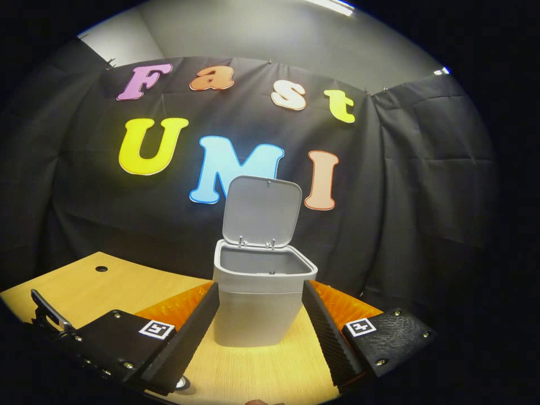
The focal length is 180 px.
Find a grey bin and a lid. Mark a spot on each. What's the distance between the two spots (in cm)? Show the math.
Grey bin: at (262, 269), depth ~ 50.8 cm
Lid: at (262, 208), depth ~ 47.2 cm
Offset in the image plane ~ 20.5 cm
Depth offset = 50.8 - 47.2 = 3.6 cm
Total distance = sqrt(offset in the image plane**2 + depth offset**2) = sqrt(20.5**2 + 3.6**2) = 20.8 cm
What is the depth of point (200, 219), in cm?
67.8
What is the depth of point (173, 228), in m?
0.654
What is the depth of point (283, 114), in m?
0.747
